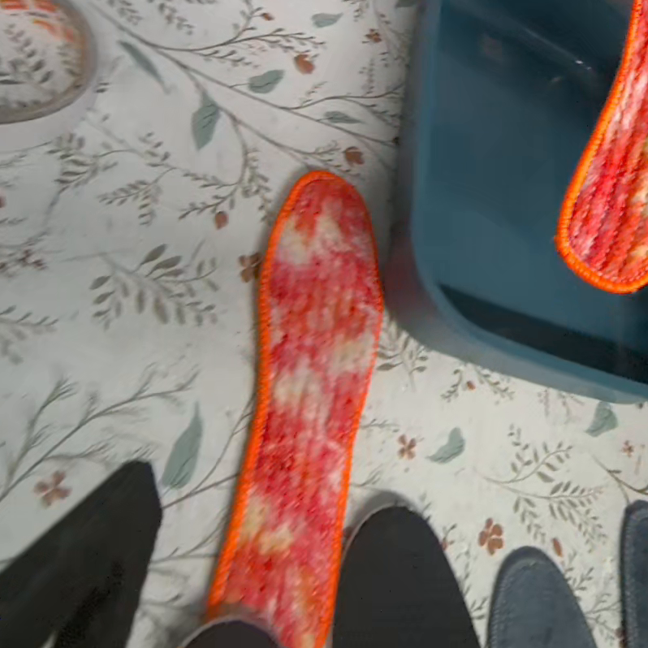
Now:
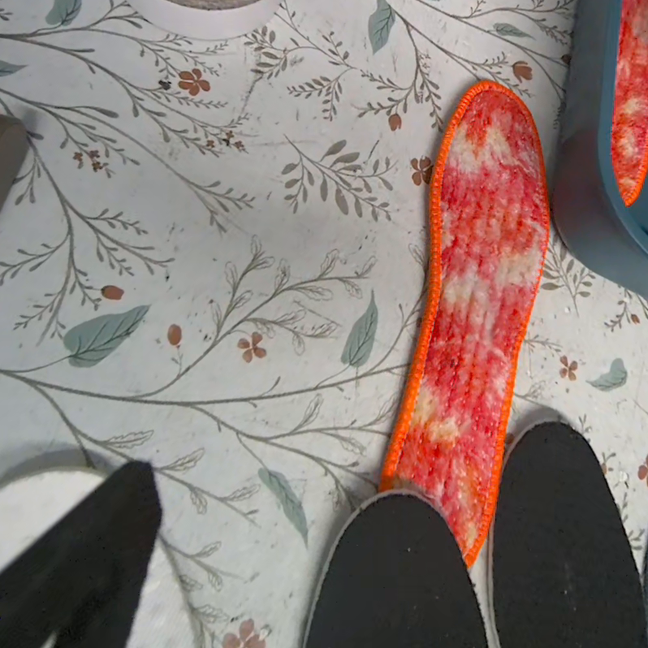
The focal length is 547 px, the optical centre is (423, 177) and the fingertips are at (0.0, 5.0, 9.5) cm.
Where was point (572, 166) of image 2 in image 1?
[402, 249]
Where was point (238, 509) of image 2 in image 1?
out of view
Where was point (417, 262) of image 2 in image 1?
[247, 363]
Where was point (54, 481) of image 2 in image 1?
out of view
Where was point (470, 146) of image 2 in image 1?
[300, 237]
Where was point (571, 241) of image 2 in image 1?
[405, 320]
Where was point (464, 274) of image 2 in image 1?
[296, 369]
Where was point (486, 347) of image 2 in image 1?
[319, 443]
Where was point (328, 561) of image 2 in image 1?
out of view
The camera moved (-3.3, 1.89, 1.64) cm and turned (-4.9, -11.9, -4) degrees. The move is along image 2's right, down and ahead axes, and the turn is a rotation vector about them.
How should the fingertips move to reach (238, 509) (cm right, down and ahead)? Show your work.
Same point in image 1: out of view, so can't triangulate
Estimated depth ≈ 22.3 cm
Right of the camera ≈ -7.6 cm
Down from the camera ≈ 12.7 cm
Offset = (right, down, depth) - fingertips = (-7.6, 12.7, 22.3) - (0.0, 5.0, 9.5) = (-7.6, 7.7, 12.8) cm
Would closing now pinch that exact spot? no
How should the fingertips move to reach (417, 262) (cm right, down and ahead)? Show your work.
Same point in image 1: (247, 363)
Lens distortion: small
Without the rotation = (247, 363) rotated by (4.9, 11.9, 4) degrees = (359, 297)
Shift in x = 359 - 417 = -58 px
Pixels from centre = 359 - 423 = -64 px
Depth = (focal length × move right - pixels from centre × move ahead) / shift = (547 × (-3.3) - (-64) × 1.64) / (-58) = (-1805.1 - (-104.96)) / (-58) = -1700.14 / (-58) = 29.3 cm
Right of the camera ≈ -0.3 cm
Down from the camera ≈ 4.2 cm
Offset = (right, down, depth) - fingertips = (-0.3, 4.2, 29.3) - (0.0, 5.0, 9.5) = (-0.3, -0.8, 19.8) cm
Would closing now pinch that exact spot? no
